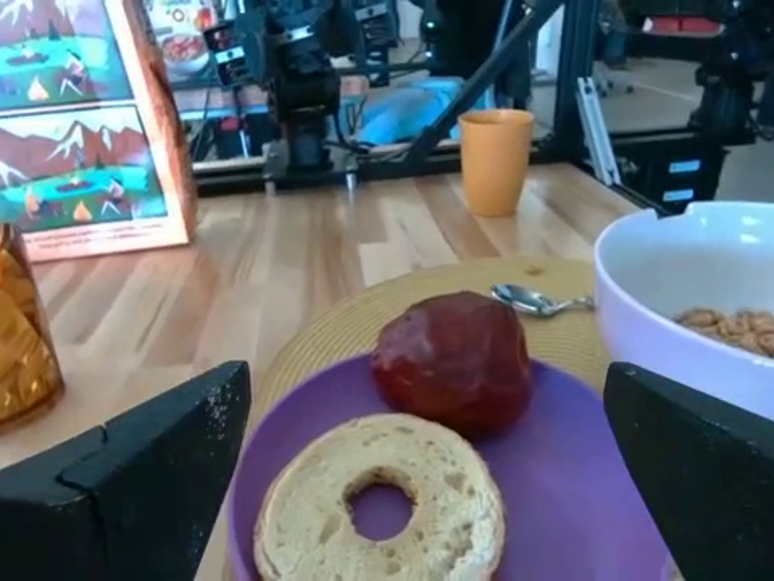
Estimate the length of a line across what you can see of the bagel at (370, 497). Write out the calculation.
True size ≈ 10.3 cm
Edge pixels: (265, 497), (500, 497)
Apparent size = 500 − 265 = 235 px
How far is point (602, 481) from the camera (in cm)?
24.7
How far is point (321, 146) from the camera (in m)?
0.702
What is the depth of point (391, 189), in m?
0.684
